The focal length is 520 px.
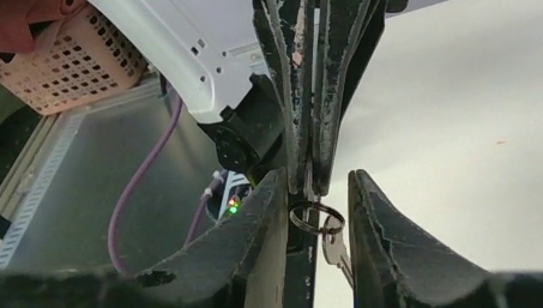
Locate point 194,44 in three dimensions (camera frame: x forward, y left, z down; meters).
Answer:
(0.480, 0.069, -0.101)

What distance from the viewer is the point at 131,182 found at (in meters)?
0.71

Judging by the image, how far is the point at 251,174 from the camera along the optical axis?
560mm

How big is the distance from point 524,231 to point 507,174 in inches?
2.62

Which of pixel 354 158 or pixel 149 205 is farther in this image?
pixel 149 205

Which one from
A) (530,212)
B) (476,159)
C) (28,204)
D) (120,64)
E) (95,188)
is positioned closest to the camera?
(530,212)

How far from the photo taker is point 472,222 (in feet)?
1.58

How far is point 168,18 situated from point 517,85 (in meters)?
0.38

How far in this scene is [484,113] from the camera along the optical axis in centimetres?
55.6

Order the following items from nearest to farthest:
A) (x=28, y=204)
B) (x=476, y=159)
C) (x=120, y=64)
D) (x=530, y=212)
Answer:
(x=530, y=212) → (x=476, y=159) → (x=28, y=204) → (x=120, y=64)

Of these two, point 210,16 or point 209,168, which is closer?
point 209,168

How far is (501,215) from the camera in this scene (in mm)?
472

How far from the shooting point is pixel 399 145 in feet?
1.92

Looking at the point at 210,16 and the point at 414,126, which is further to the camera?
the point at 210,16

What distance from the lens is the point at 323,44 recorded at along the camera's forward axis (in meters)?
0.15

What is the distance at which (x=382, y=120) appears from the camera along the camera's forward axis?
0.62 metres

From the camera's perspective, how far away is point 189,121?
2.634 feet

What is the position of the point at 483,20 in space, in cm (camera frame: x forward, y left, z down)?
(65.2, -28.1, -17.6)

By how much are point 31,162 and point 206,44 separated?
576 millimetres

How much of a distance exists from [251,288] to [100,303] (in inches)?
1.61

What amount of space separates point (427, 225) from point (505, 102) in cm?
17.4

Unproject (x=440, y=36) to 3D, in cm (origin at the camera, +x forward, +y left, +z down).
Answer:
(67.1, -22.8, -15.8)

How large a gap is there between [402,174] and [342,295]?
14.7 centimetres
